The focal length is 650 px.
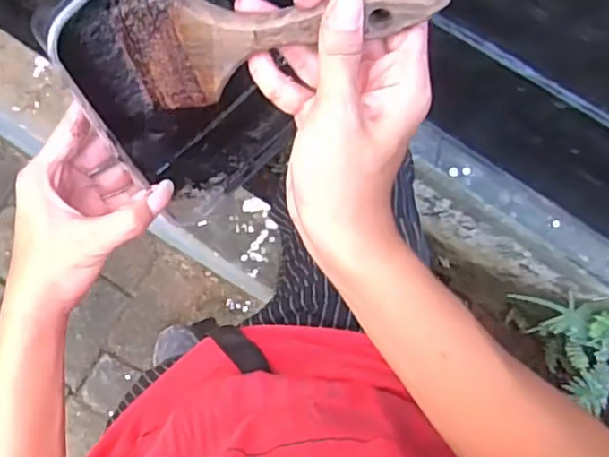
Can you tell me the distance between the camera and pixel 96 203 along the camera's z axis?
1.360 ft

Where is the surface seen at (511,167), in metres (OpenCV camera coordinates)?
(0.401, -0.124, 1.368)

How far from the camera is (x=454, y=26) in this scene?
3.391ft

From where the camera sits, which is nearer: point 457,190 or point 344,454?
point 344,454

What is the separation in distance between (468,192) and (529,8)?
0.49 m

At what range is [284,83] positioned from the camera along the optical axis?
1.116 feet

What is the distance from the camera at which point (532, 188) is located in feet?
4.58

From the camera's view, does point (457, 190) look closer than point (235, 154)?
No

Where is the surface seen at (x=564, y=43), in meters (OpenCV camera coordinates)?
(0.357, -0.260, 0.971)

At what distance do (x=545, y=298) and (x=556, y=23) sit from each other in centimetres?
82.7

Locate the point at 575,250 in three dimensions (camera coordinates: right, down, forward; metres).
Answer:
(0.531, 0.042, 1.407)

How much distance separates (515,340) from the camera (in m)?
1.91

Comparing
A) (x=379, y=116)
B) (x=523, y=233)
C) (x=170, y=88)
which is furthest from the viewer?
(x=523, y=233)

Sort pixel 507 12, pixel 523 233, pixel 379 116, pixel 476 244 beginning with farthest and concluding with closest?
pixel 476 244, pixel 523 233, pixel 507 12, pixel 379 116

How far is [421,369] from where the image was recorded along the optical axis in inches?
13.80

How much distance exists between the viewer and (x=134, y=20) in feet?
1.06

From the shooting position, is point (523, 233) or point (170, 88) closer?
point (170, 88)

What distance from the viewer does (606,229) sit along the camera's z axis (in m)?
1.38

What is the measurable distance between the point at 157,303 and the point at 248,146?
3.065ft

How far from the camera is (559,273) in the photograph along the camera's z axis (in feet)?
4.93

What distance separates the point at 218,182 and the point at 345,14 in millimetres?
152

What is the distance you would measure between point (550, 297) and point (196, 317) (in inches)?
32.54

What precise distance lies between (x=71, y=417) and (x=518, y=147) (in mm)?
1002
